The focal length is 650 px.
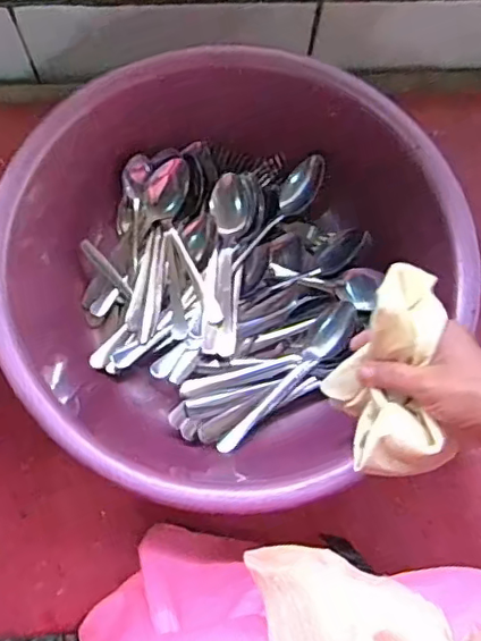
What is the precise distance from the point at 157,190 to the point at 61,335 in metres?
0.16

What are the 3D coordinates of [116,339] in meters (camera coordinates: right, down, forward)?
(-0.118, 0.018, 0.611)

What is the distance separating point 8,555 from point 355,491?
0.32 m

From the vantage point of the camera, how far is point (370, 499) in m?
0.60

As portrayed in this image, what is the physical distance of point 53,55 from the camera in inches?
26.81

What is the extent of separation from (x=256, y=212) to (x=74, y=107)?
0.20 meters

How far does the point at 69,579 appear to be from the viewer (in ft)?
1.87

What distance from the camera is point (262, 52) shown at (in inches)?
22.68

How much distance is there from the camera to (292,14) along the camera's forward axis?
0.66 metres

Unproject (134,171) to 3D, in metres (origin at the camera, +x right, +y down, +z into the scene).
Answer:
(-0.101, -0.141, 0.613)

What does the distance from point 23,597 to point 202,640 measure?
34.3 centimetres

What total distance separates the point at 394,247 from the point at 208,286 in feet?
0.58

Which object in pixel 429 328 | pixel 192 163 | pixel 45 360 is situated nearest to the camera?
pixel 429 328

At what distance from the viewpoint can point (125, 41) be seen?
66.9 cm

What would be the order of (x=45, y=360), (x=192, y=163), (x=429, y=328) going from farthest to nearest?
1. (x=192, y=163)
2. (x=45, y=360)
3. (x=429, y=328)

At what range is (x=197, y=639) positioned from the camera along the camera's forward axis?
11.23 inches

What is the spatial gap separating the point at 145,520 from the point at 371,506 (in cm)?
20.8

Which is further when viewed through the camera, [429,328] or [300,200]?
[300,200]

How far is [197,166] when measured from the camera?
2.099ft

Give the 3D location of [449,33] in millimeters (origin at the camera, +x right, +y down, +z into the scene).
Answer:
(228, -313, 714)

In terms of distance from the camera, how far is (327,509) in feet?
1.94

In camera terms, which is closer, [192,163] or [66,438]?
[66,438]

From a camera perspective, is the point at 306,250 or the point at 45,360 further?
the point at 306,250
